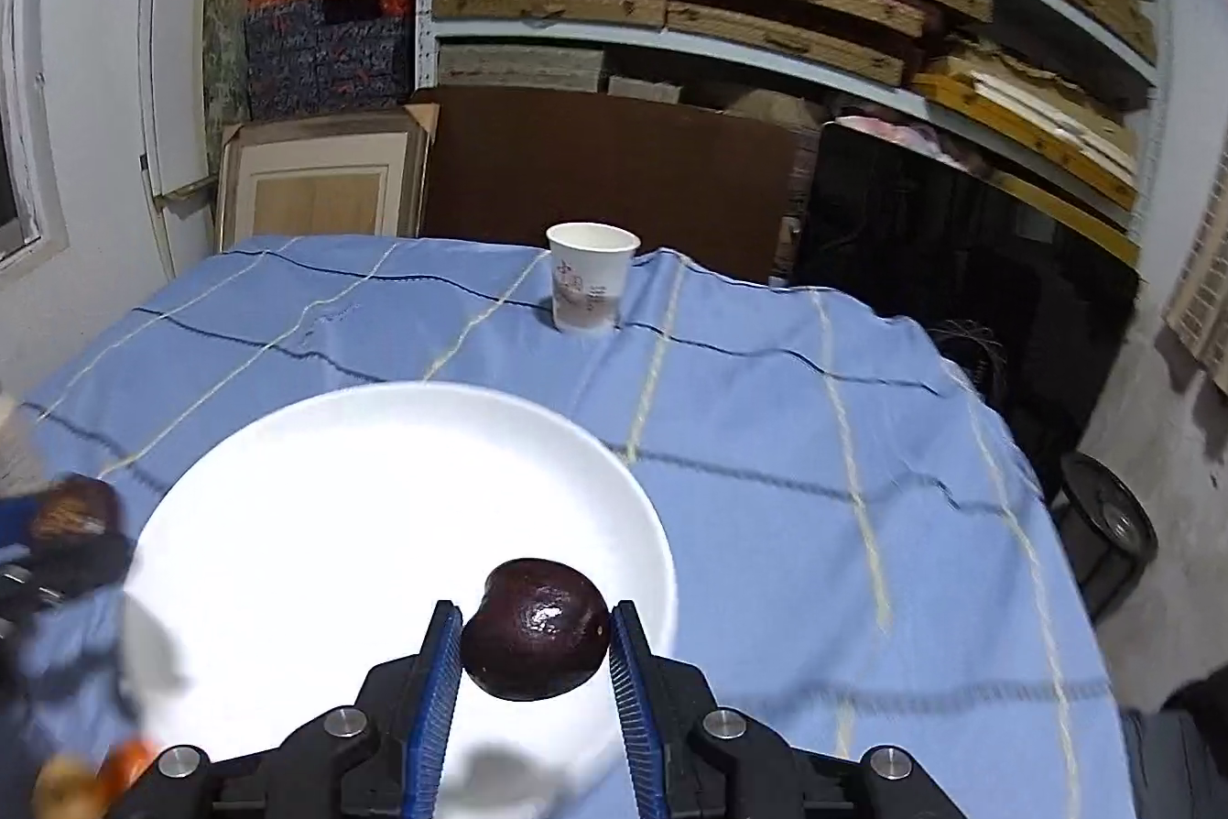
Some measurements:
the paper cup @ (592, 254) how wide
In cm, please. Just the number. 5.9
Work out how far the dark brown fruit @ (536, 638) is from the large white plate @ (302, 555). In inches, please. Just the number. 7.7
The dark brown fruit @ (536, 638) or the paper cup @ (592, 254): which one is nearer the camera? dark brown fruit
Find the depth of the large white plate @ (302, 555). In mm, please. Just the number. 268
